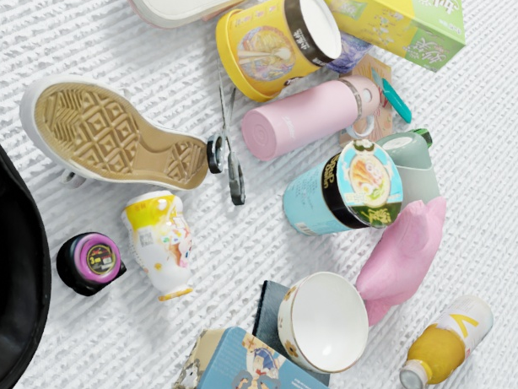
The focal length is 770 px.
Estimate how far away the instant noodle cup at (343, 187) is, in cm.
95.2
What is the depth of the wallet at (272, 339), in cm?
91.5
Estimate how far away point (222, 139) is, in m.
0.888
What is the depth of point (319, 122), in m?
0.959
